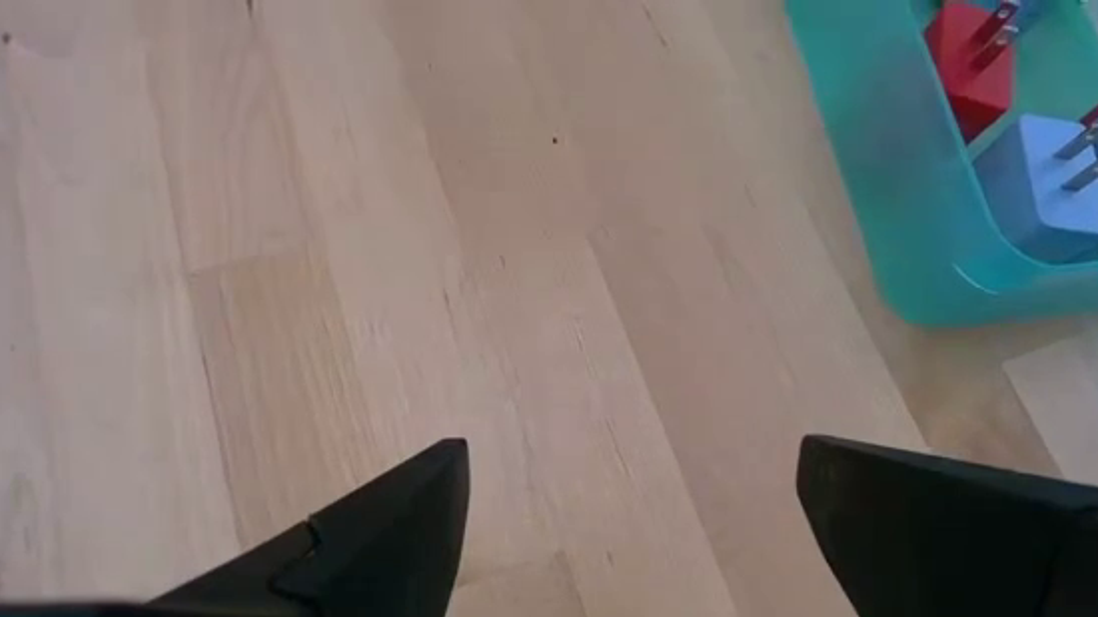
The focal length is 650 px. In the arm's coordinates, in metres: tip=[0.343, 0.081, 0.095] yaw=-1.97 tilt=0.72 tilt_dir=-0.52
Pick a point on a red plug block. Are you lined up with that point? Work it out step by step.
Red plug block: at (969, 30)
Going straight down, the gripper lands at: (578, 531)
Gap right in the image ~ 0.138 m
Gap up in the image ~ 0.172 m
Image right, in the arm's axes = (cos(yaw), sin(yaw)) = (cos(-1.97), sin(-1.97)) = (-0.389, -0.921)
Image up, in the arm's axes = (-sin(yaw), cos(yaw)) = (0.921, -0.389)
Move = gap right * image right + gap up * image up = 0.138 * (-0.389, -0.921) + 0.172 * (0.921, -0.389) = (0.105, -0.194) m
Goal = tip + move = (0.343, 0.081) + (0.105, -0.194) = (0.448, -0.113) m
Distance to move = sqrt(0.105**2 + (-0.194)**2) = 0.221 m
Lined up (within 0.02 m)? 0.221 >= 0.02, so no
